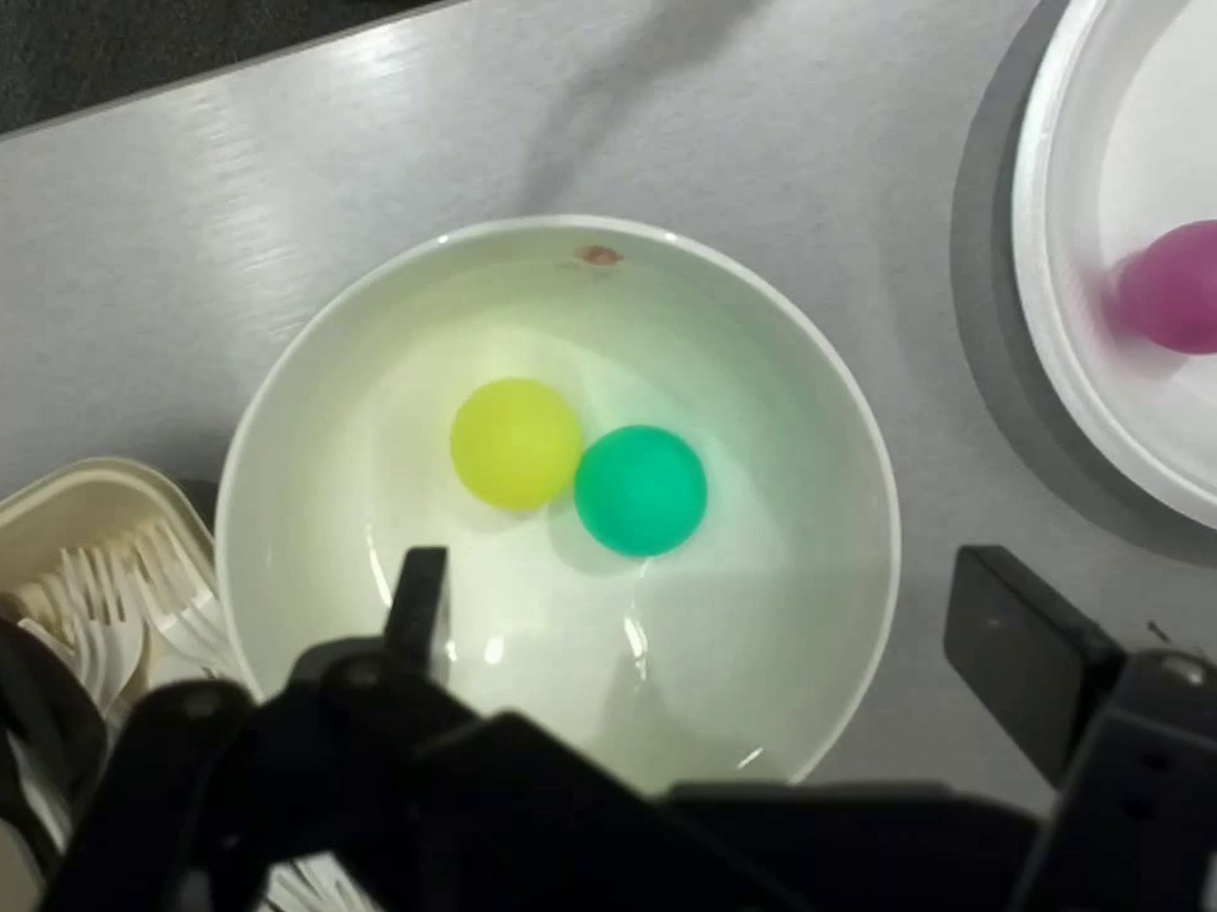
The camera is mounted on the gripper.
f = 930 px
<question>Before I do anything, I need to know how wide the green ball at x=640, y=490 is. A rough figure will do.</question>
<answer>Around 4cm, I'd say.</answer>
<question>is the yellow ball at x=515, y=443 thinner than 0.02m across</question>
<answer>Nope.</answer>
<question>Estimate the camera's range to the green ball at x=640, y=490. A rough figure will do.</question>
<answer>The camera is 27cm from the green ball at x=640, y=490.</answer>
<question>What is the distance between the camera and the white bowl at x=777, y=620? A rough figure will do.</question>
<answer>Maybe 27cm.</answer>
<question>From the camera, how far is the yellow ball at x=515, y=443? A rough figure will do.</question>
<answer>Somewhere near 27cm.</answer>
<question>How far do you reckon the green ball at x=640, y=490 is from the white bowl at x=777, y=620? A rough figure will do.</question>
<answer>Estimated: 6cm.</answer>
